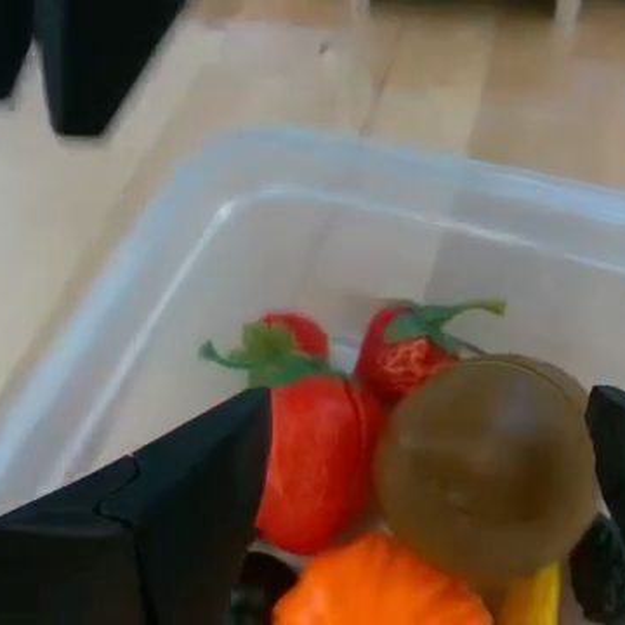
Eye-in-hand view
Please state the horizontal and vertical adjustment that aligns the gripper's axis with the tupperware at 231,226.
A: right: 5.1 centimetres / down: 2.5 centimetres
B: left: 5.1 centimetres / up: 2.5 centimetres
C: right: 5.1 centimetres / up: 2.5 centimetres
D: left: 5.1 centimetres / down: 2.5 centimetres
B
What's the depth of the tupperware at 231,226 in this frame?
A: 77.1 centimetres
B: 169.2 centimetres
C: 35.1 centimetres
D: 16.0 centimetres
D
